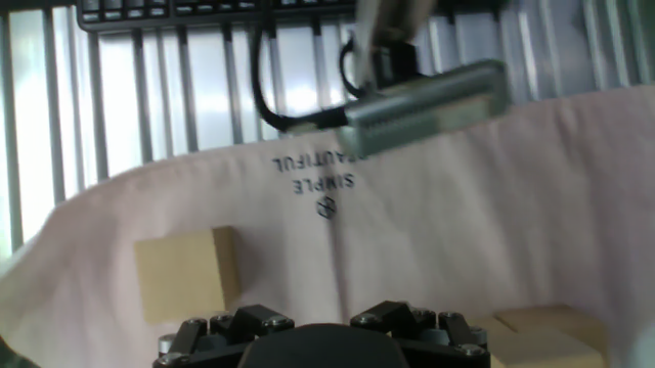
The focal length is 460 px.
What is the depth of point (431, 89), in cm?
21.5
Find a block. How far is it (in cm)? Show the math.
Position in the image: (187, 272)
Endpoints: (139, 282), (237, 269)
Apparent size = √((237 − 139)² + (282 − 269)²) = 99 px
True size ≈ 7.5 cm
Depth = focal length × true size / apparent size = 460 × 7.5 / 99 = 34.8 cm
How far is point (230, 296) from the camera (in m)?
0.36
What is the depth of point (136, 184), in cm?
39.2
